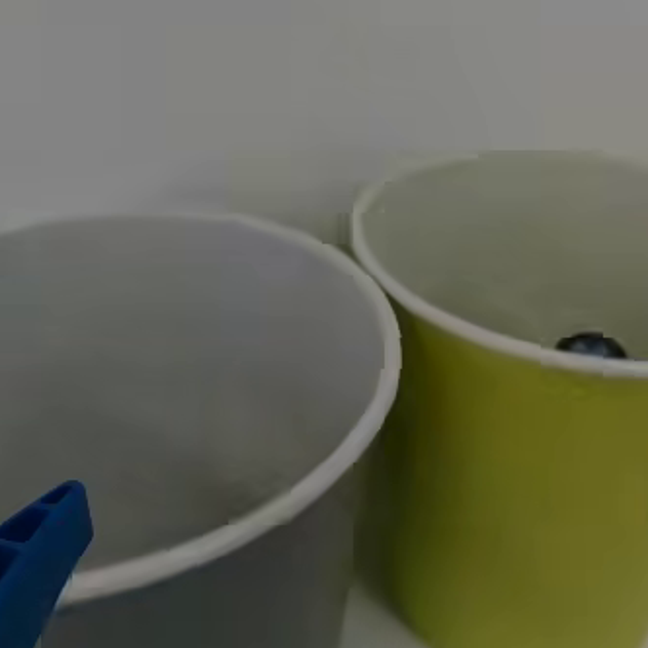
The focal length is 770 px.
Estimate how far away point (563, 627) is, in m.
0.357
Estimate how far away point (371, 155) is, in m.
0.416
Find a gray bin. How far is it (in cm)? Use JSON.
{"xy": [170, 629], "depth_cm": 20.1}
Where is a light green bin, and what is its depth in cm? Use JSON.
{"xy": [541, 529], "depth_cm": 32.0}
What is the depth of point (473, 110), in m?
0.430
